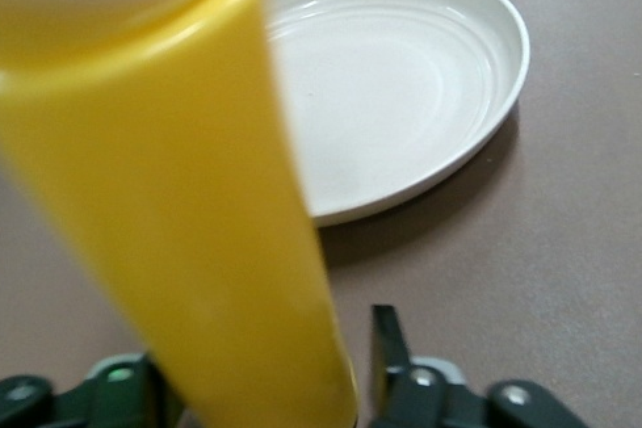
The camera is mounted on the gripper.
gripper aim correction toward the translucent yellow squeeze bottle at pixel [101, 50]: 0.7 in left, 3.3 in up
